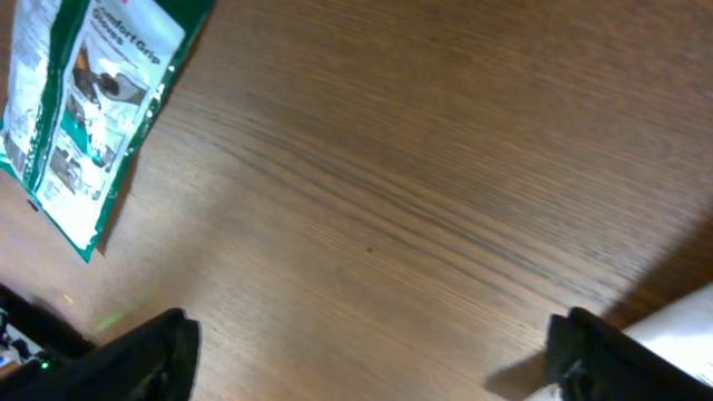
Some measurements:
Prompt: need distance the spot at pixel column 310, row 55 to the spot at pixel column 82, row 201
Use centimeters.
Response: 24.5 centimeters.

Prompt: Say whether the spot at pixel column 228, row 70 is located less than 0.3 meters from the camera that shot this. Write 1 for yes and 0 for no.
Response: 1

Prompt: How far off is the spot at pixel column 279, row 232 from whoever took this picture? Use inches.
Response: 9.5 inches.

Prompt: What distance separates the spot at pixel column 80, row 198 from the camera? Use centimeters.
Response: 30.0 centimeters.

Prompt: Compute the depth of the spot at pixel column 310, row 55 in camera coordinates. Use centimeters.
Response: 19.0 centimeters.

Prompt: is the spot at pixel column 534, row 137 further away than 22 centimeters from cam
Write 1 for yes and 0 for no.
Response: 0

